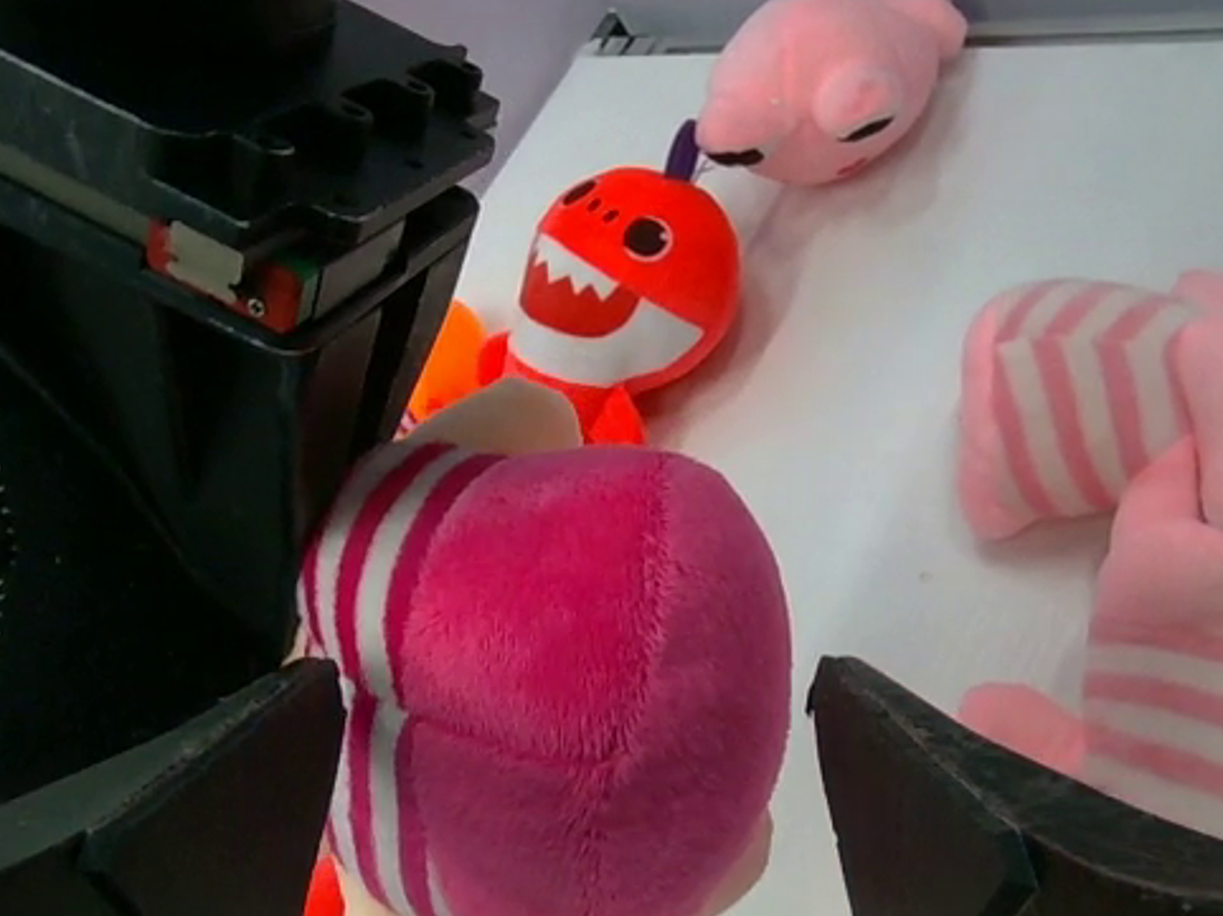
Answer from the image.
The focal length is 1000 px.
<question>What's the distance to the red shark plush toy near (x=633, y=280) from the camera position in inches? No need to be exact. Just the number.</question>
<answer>18</answer>
